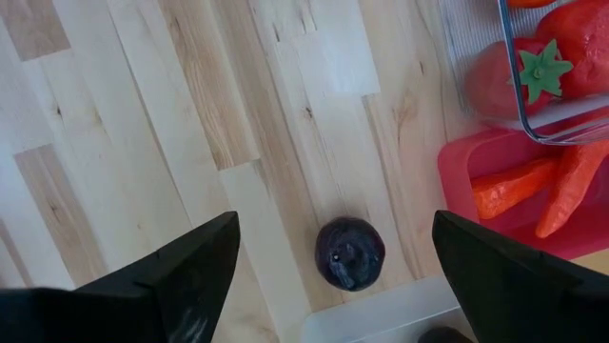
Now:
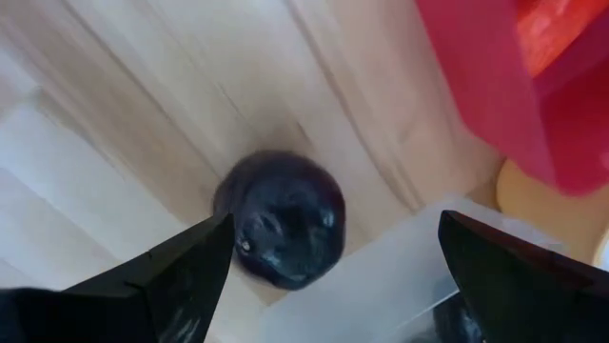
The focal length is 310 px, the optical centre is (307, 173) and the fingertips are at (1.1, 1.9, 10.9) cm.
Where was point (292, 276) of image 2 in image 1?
[348, 282]
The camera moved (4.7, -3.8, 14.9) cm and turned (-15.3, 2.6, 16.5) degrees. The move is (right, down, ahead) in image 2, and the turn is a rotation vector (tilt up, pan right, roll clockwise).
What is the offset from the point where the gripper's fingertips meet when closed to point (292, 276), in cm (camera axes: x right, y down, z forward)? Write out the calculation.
Match in image 1: (348, 282)
Lens distortion: small
With the camera's turn undone = (348, 282) rotated by (15.3, -2.6, -16.5) degrees = (348, 183)
Parallax in y = 183 - 276 = -93 px
Pixels from centre = 183 - 173 = 10 px
Depth = (focal length × move down - pixels from centre × move ahead) / parallax = (310 × (-3.8) - 10 × 14.9) / (-93) = (-1178 - 149) / (-93) = -1327 / (-93) = 14.3 cm
Right of the camera = (x - centre x) × depth / focal length = (292 - 307) × 14.3 / 310 = -0.7 cm
Down from the camera = (y - centre y) × depth / focal length = (276 - 173) × 14.3 / 310 = 4.8 cm
From the fingertips = (right, down, depth) - fingertips = (-0.7, 4.8, 14.3) - (1.1, 1.9, 10.9) = (-1.8, 2.9, 3.4) cm
Between the fingers? no
